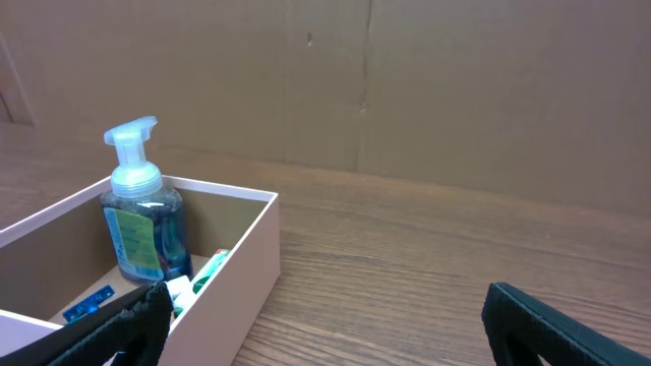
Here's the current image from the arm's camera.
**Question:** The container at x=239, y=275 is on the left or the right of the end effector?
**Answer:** Left

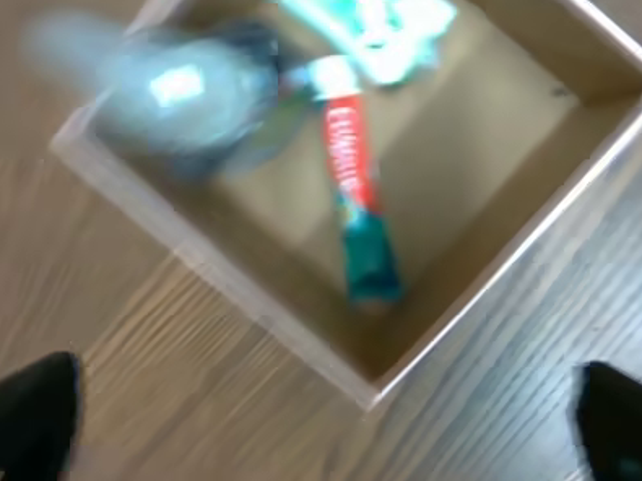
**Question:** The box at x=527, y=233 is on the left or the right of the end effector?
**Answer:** Right

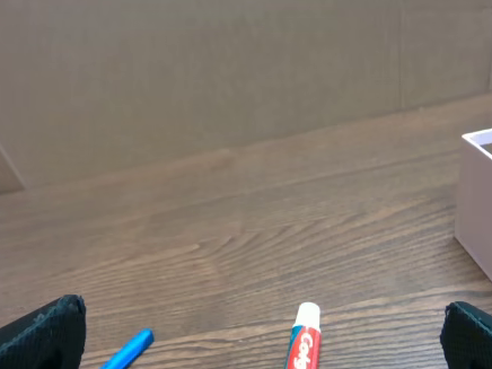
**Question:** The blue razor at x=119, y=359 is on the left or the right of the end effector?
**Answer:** Left

